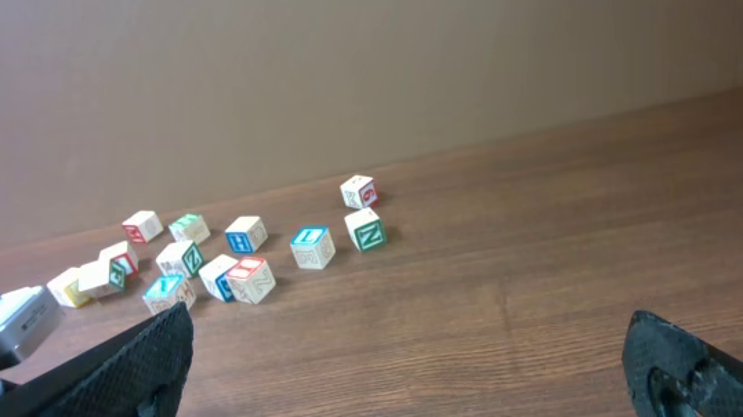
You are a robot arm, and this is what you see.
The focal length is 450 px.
Would the fingertips go beyond being level with the airplane cube at (245, 232) if the gripper moved 25 cm the way it points?
nope
Looking through the camera, how would the airplane cube at (245, 232) have to move, left/right, up/down and forward/back, to end up at the pale wooden cube at (169, 292)? No need to be exact.
left: 4 cm, down: 4 cm, back: 8 cm
